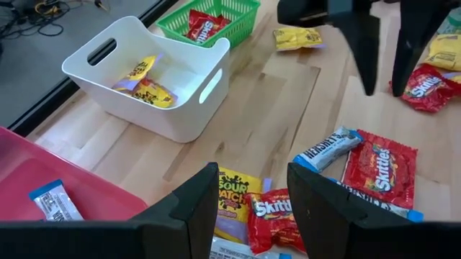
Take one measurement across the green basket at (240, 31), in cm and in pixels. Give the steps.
Actual span ≈ 17.0 cm
Edge pixels: (156, 24), (253, 24)
Span in pixels = 253 - 156 = 97 px
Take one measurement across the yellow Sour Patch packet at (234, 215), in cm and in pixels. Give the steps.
Actual span ≈ 7.0 cm
Edge pixels: (229, 239), (245, 175)
Span in pixels = √((245 - 229)² + (239 - 175)²) = 66 px
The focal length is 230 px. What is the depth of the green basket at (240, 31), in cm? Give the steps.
Depth = focal length · actual span / span in pixels = 230 · 17.0 / 97 = 40.3 cm
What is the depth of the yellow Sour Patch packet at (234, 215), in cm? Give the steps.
Depth = focal length · actual span / span in pixels = 230 · 7.0 / 66 = 24.4 cm
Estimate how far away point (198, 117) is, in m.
0.291
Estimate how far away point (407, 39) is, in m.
0.174
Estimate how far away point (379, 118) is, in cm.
31.4
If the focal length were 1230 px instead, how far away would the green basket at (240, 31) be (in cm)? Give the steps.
Depth = focal length · actual span / span in pixels = 1230 · 17.0 / 97 = 215.6 cm
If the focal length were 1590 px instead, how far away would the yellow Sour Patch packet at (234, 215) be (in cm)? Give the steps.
Depth = focal length · actual span / span in pixels = 1590 · 7.0 / 66 = 168.6 cm
